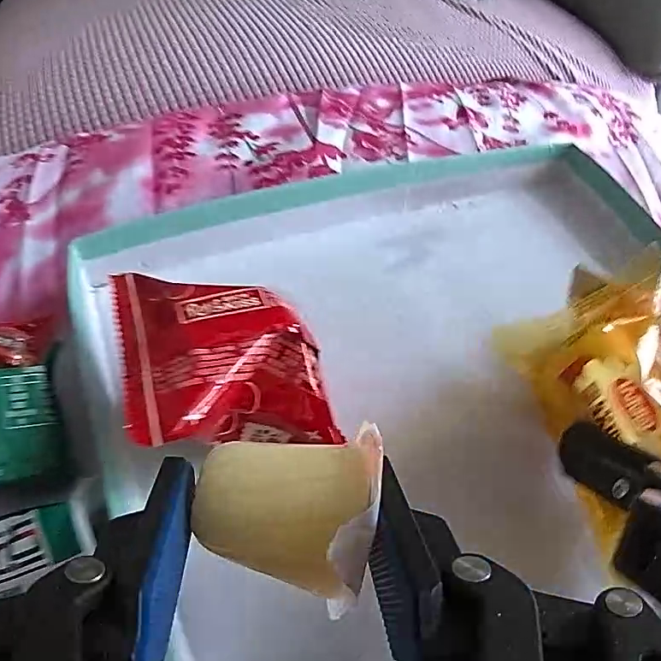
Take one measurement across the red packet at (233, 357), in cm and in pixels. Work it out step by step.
Real size: about 6.3 cm
Edges: (123, 359), (318, 357)
Apparent size = sqrt((318 - 123)^2 + (359 - 357)^2) = 195 px
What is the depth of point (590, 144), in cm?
32.1
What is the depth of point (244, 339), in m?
0.159
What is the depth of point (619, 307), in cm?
15.7
